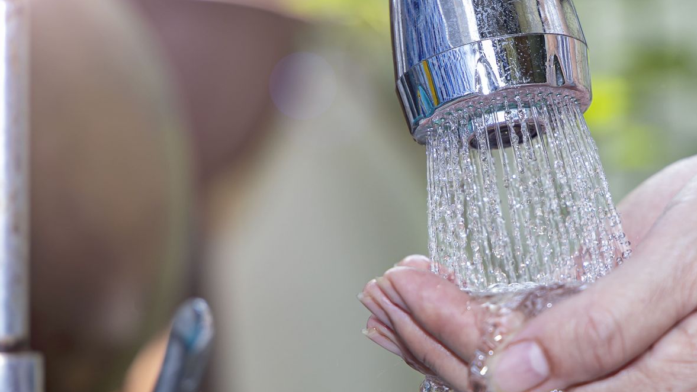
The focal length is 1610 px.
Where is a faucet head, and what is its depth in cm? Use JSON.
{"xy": [484, 30], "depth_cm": 42.0}
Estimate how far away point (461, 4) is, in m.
0.422
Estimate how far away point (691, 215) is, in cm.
48.8
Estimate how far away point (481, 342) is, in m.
0.500
